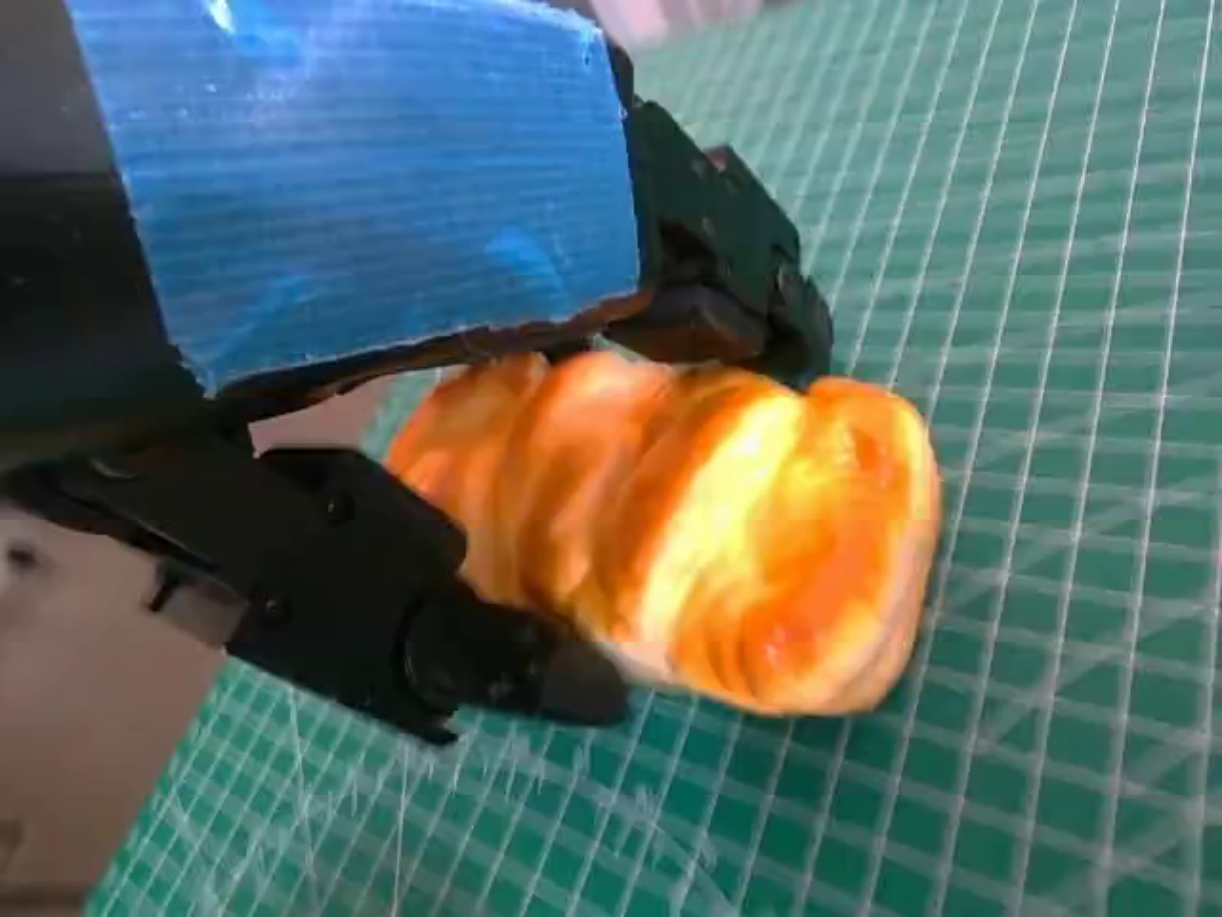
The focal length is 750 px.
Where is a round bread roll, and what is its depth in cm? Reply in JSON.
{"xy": [732, 526], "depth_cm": 12.0}
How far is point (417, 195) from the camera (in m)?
0.06
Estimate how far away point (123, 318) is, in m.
0.05
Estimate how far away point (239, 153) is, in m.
0.05
